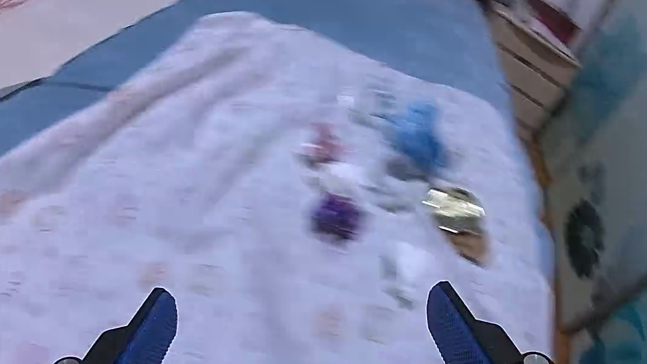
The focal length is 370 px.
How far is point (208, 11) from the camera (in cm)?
56.5
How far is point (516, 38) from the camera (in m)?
1.28
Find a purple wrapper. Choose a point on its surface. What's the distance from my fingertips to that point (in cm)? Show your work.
Where the fingertips would meet: pixel (297, 291), depth ≈ 13.1 cm
Purple wrapper: pixel (335, 216), depth ≈ 32.0 cm
Ahead = object depth − fingertip depth = 32.0 − 13.1 = 18.9 cm
Right of the fingertips ≈ 3.2 cm
Down from the fingertips ≈ -1.6 cm
Distance = √(ahead² + right² + down²) = √(18.9² + 3.2² + (-1.6)²) = 19.2 cm
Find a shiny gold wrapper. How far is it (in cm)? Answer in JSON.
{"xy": [454, 206], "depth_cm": 35.1}
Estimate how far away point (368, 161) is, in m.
0.40
